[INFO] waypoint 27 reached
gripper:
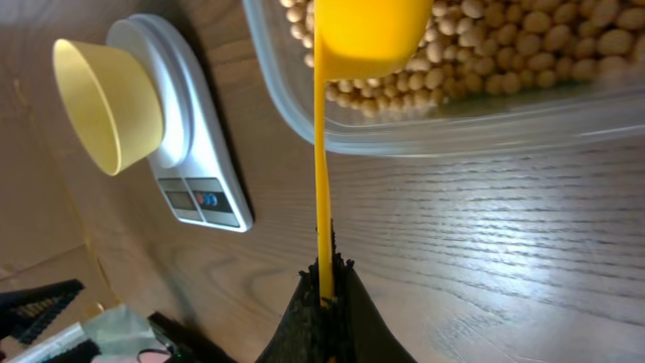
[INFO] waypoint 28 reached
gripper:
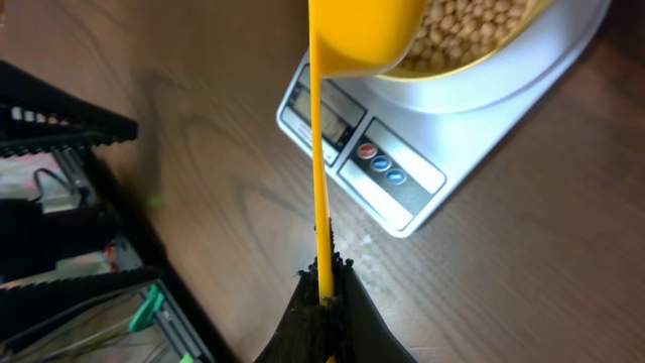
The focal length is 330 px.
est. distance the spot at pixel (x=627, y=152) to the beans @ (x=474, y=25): 11.2 cm
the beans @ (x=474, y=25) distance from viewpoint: 17.2 cm
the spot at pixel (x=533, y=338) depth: 21.1 cm
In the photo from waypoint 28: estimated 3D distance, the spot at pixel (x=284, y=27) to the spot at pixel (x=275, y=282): 24.1 cm
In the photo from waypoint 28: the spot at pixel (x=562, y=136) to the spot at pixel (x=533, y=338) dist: 13.1 cm
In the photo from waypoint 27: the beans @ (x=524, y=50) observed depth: 10.3 cm
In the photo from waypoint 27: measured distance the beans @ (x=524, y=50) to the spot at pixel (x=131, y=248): 74.3 cm
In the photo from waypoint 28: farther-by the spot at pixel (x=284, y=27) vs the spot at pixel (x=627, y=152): 11.3 cm
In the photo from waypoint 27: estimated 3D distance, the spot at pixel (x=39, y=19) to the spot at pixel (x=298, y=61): 65.1 cm
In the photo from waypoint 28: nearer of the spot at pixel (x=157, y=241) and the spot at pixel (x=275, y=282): The spot at pixel (x=275, y=282)
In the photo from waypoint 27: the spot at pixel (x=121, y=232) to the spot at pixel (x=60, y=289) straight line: 37.2 cm
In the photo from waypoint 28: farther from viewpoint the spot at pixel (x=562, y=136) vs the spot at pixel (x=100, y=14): The spot at pixel (x=100, y=14)
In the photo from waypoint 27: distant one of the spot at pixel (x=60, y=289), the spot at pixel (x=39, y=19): The spot at pixel (x=39, y=19)
